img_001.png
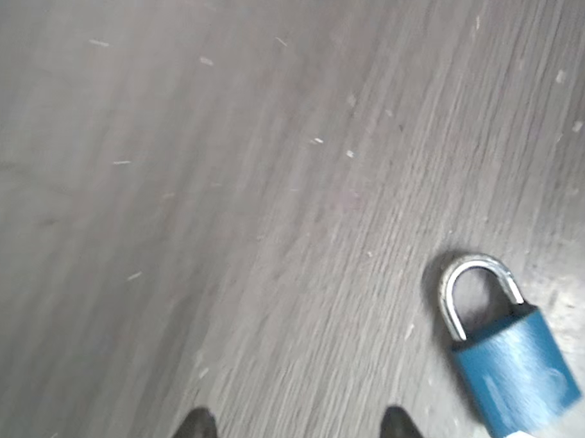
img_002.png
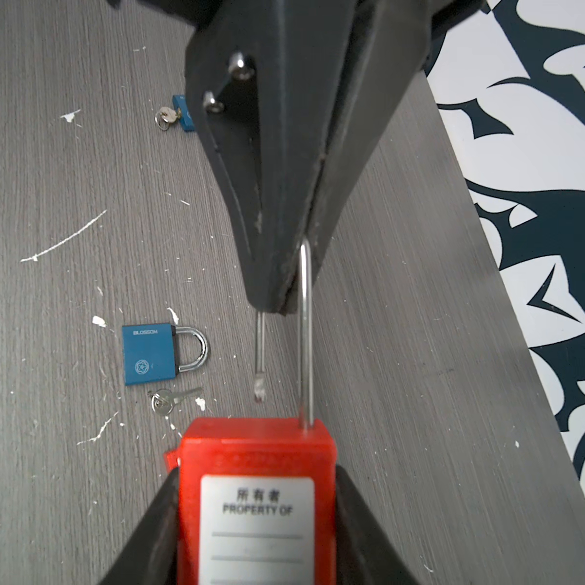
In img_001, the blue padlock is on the right.
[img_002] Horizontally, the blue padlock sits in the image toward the left.
